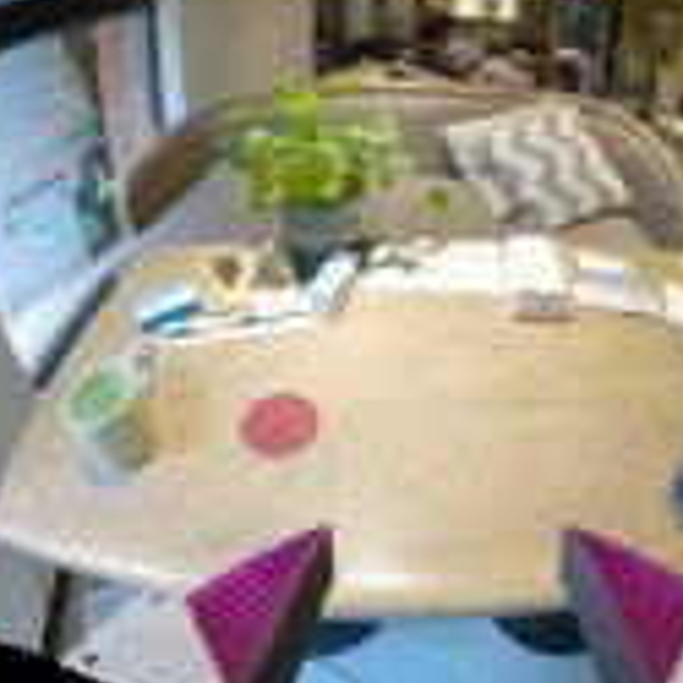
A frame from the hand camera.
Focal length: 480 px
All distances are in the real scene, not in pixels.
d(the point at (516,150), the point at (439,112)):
0.35 meters
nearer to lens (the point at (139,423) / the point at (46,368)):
the point at (139,423)
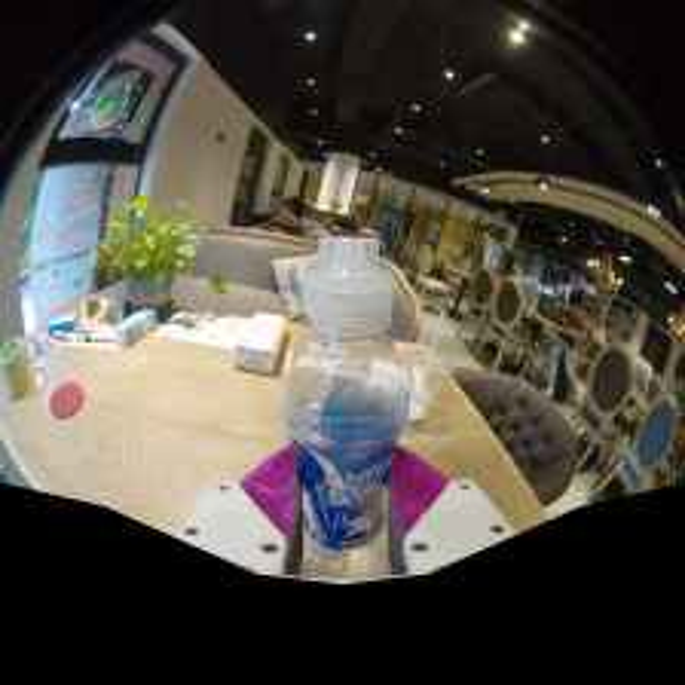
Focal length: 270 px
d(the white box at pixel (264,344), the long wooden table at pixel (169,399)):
0.20 meters
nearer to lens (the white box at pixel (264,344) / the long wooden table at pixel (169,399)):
the long wooden table
